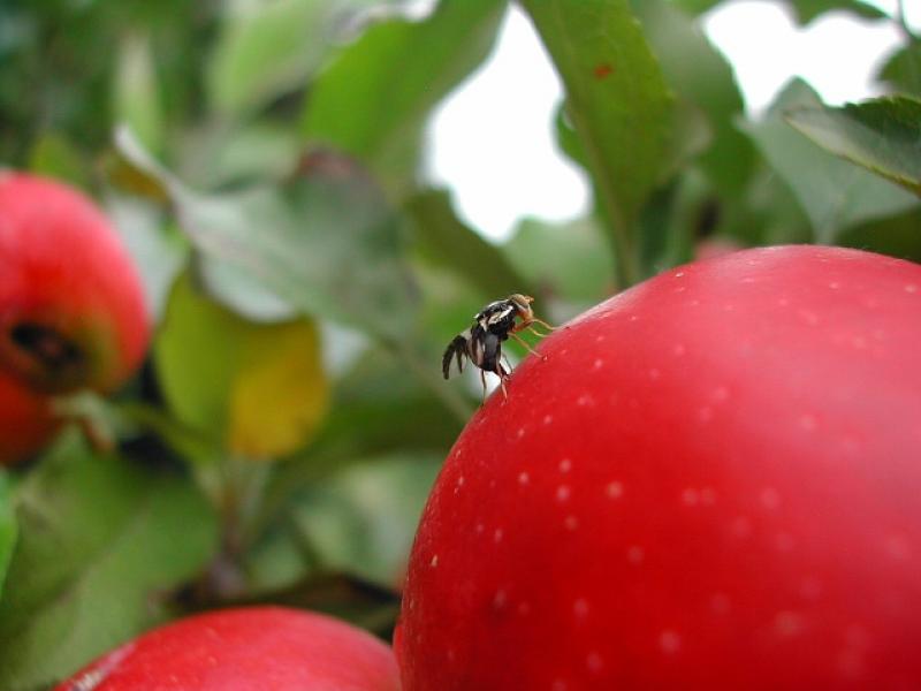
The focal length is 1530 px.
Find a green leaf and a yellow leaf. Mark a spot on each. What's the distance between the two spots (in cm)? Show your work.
Green leaf: pixel (305, 240), depth ≈ 28.7 cm
Yellow leaf: pixel (276, 390), depth ≈ 29.3 cm
Offset in the image plane ≈ 2.9 cm
Depth offset = 29.3 - 28.7 = 0.6 cm
Total distance = √(offset in the image plane² + depth offset²) = √(2.9² + 0.6²) = 3.0 cm
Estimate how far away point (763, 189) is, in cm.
30.3
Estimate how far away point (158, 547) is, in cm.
28.1
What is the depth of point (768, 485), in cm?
17.7
